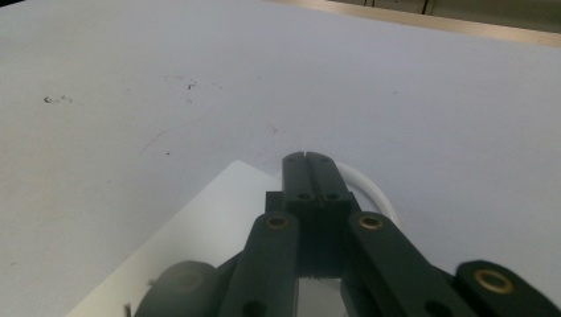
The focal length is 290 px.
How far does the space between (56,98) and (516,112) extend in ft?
1.241

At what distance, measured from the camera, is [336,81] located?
0.820 feet

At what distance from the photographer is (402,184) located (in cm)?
16.8

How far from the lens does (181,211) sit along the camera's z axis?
134 millimetres

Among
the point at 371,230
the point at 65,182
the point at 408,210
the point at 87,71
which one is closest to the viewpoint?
the point at 371,230

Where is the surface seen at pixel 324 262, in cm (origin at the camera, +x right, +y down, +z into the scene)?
(1.3, 2.9, 8.0)

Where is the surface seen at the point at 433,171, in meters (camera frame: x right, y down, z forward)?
(0.093, 0.007, 0.173)

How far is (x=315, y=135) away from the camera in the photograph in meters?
0.202

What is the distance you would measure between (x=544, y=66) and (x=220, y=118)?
0.923ft

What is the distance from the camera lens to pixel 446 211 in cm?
15.3

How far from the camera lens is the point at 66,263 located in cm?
14.4

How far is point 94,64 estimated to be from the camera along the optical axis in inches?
11.88

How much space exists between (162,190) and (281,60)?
0.176m

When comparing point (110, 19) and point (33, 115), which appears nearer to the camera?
point (33, 115)

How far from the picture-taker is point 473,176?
0.551 ft

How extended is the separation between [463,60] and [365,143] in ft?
0.513

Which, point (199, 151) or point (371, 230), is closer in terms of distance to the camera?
point (371, 230)

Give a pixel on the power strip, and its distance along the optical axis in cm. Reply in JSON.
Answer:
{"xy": [199, 229], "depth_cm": 12.7}

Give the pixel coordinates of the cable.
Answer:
(372,192)
